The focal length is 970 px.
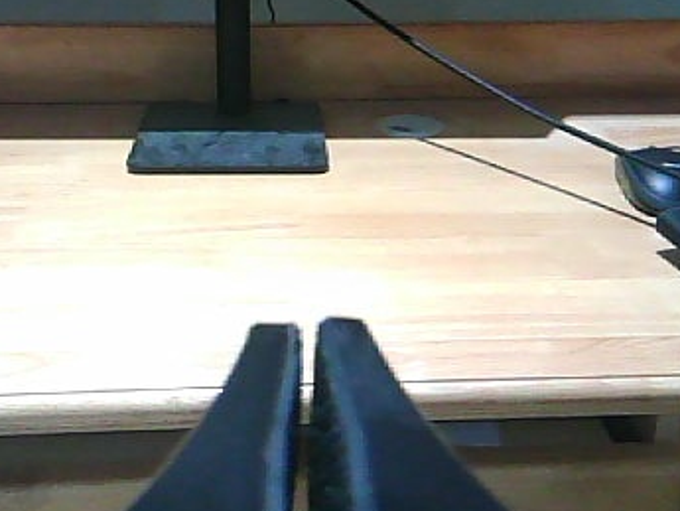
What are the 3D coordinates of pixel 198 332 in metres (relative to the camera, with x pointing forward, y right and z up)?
(0.598, -0.086, -0.046)

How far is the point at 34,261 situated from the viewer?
665 mm

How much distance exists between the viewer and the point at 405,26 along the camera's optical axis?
3.279 feet

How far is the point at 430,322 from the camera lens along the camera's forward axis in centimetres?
62.1

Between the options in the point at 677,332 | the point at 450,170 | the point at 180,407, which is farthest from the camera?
the point at 450,170

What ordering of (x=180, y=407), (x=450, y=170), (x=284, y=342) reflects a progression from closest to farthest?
(x=284, y=342) < (x=180, y=407) < (x=450, y=170)

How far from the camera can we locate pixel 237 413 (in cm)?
9.4

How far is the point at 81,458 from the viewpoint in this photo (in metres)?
0.568

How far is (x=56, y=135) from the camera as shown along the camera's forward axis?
0.876 metres

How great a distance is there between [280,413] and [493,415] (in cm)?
49.1

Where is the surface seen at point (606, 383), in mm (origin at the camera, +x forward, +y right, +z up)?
(573, 150, -72)

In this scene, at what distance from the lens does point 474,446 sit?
23.68 inches

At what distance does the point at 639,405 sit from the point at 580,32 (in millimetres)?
560

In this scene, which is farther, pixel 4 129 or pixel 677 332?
pixel 4 129

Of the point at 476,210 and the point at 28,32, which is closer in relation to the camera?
the point at 476,210

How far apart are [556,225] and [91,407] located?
387 mm

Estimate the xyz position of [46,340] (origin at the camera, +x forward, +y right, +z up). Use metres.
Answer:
(0.581, -0.173, -0.050)

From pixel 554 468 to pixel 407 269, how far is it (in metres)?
0.161

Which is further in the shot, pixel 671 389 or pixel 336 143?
pixel 336 143

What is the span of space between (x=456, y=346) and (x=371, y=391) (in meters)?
0.507

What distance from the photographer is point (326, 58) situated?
99.0cm

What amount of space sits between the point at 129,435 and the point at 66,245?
0.175m

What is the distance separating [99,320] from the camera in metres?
0.602
